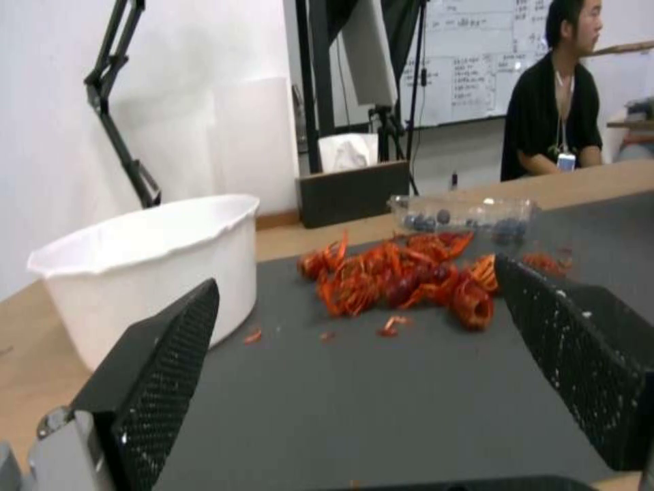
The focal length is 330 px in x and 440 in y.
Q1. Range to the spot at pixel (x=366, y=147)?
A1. About 0.72m

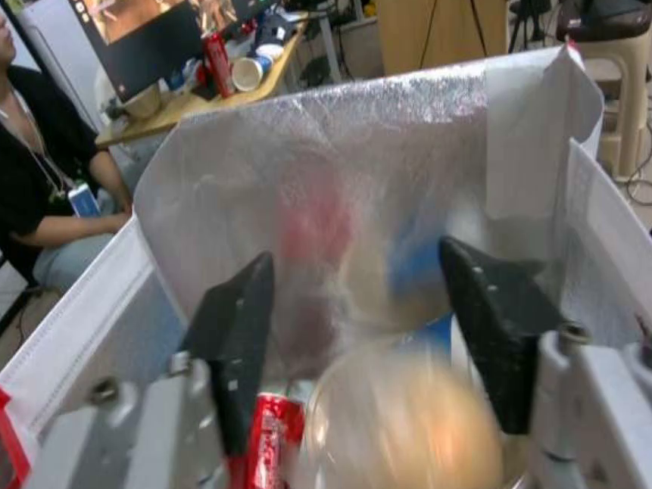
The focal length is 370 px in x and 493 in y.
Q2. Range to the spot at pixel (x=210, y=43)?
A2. About 1.12m

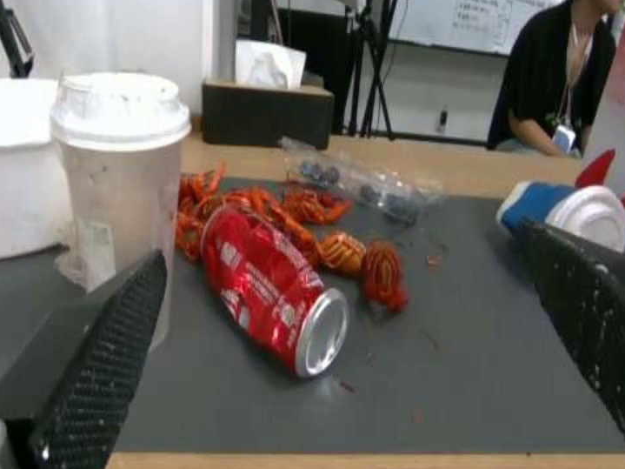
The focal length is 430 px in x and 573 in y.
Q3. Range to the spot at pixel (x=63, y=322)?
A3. About 0.08m

